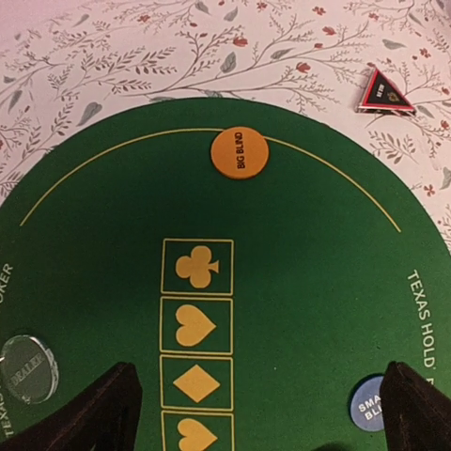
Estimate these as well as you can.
<question>For someone facing the camera, would it be right to tell them the orange disc at (239,149) is on their left compared to the blue disc at (366,409)?</question>
<answer>no</answer>
<question>If every pixel's x is replaced by the image width minus x, which side of the orange disc at (239,149) does the blue disc at (366,409) land on, left or right?</question>
<answer>left</answer>
